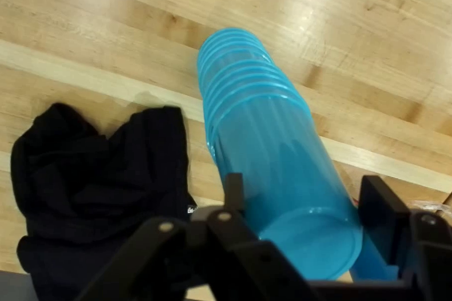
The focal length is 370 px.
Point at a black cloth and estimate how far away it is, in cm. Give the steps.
Pixel: (95, 183)
Opposite edges: (22, 212), (191, 199)
Apparent size = √((191 - 22)² + (212 - 199)²) = 169 px
Real size ≈ 17.5 cm
Distance from the camera = focal length × real size / apparent size = 370 × 17.5 / 169 = 38.3 cm
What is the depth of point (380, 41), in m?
0.394
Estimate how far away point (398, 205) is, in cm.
13.6
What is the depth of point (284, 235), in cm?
15.4
